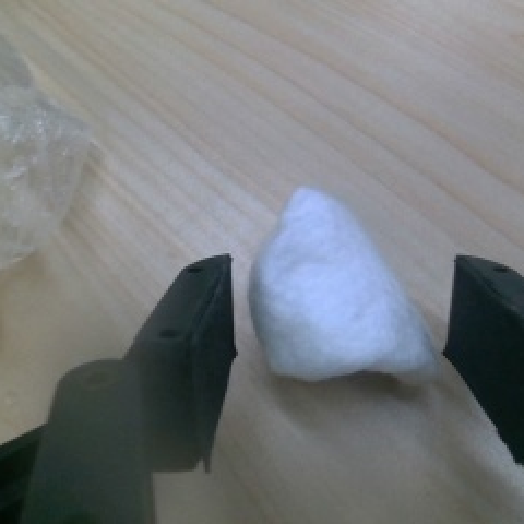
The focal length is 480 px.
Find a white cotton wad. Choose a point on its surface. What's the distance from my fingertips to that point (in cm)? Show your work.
Where the fingertips would meet: at (338, 289), depth ~ 11.2 cm
White cotton wad: at (335, 289), depth ~ 9.2 cm
Forward = object depth - fingertip depth = 9.2 - 11.2 = -2.0 cm
Right of the fingertips ~ -0.2 cm
Down from the fingertips ~ -0.1 cm
Total distance = sqrt(forward**2 + right**2 + down**2) = sqrt((-2.0)**2 + (-0.2)**2 + (-0.1)**2) = 2.0 cm
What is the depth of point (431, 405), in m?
0.115
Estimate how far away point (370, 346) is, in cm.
9.5
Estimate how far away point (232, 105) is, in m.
0.160
